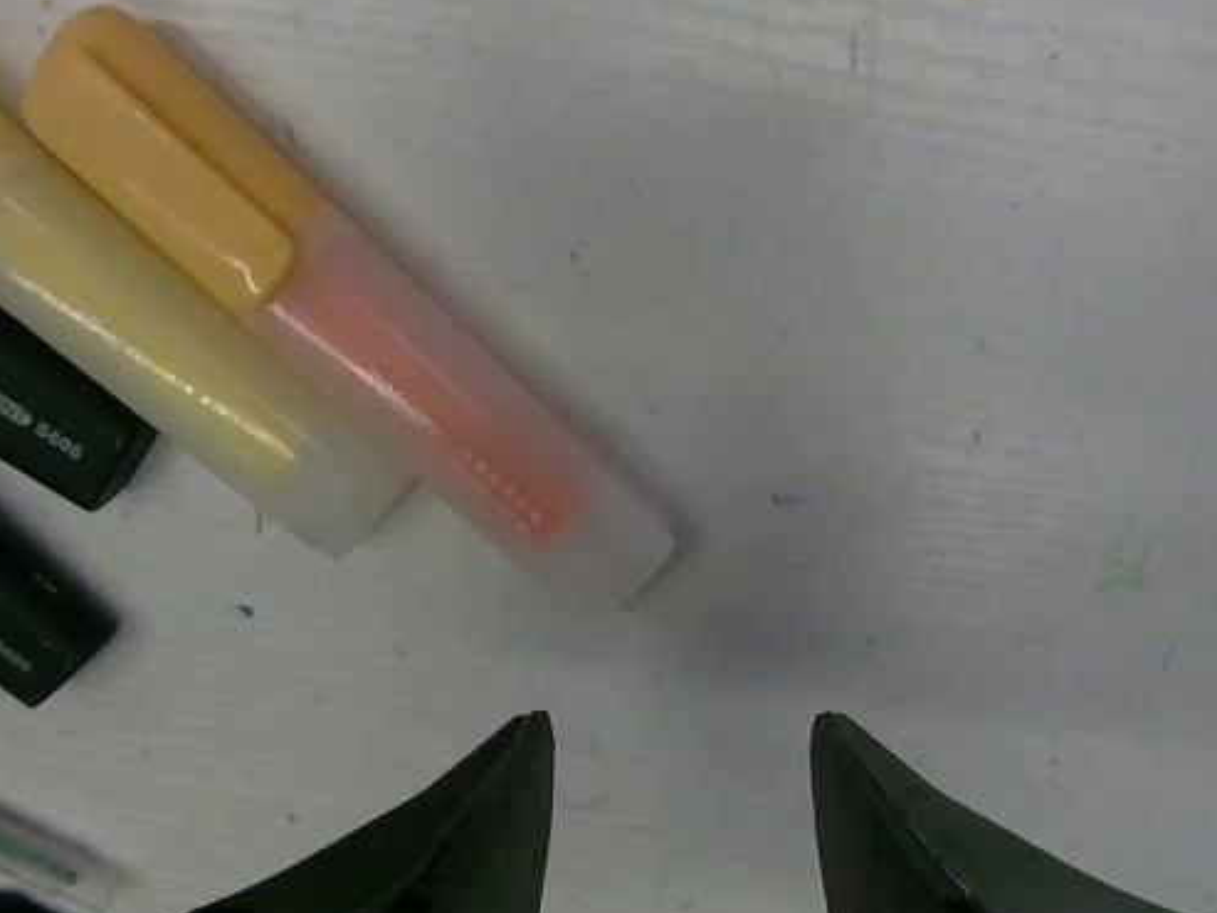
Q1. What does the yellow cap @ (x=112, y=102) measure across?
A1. The yellow cap @ (x=112, y=102): about 0.022 m.

